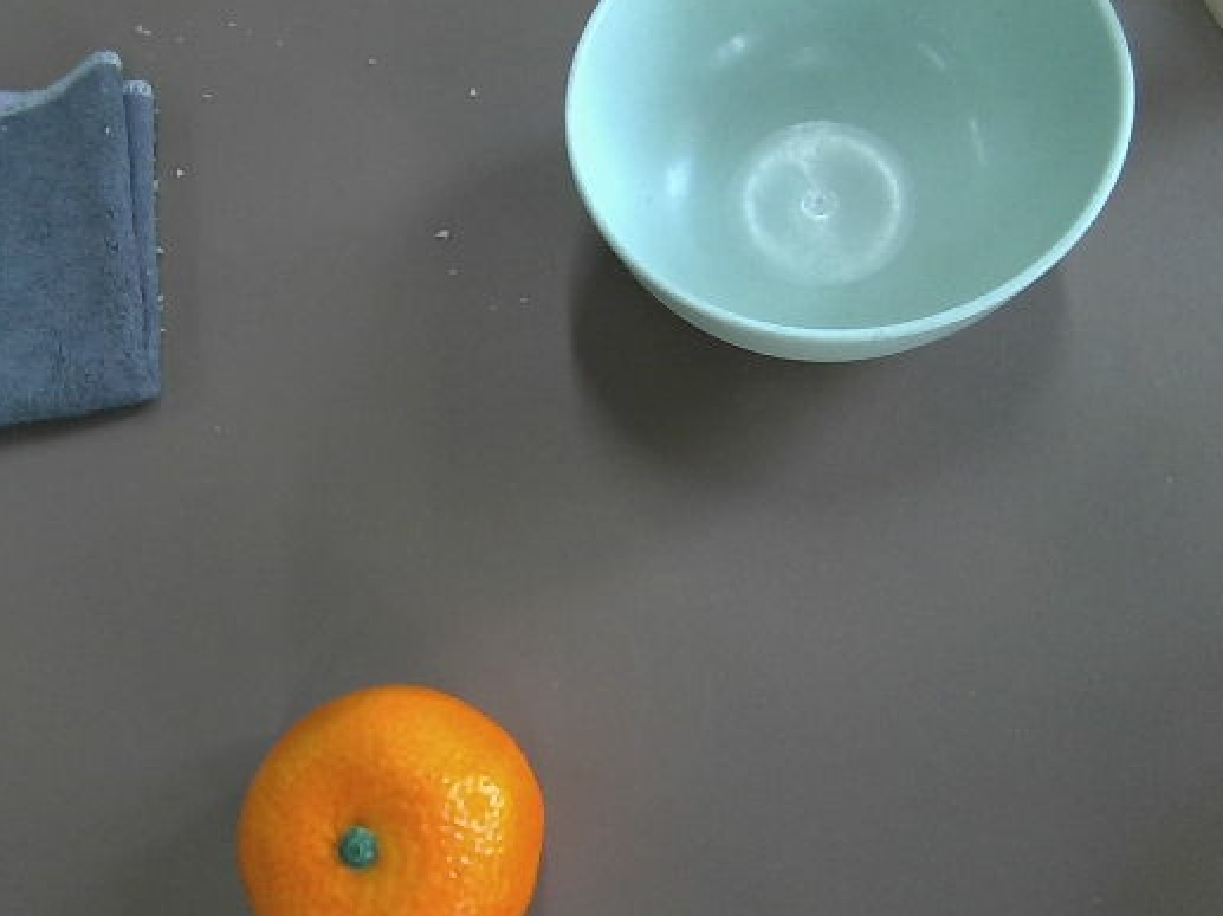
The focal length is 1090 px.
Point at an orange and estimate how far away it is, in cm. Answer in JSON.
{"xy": [391, 813], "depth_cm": 24.1}
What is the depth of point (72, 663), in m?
0.326
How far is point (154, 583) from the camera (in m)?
0.328
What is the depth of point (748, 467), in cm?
30.5
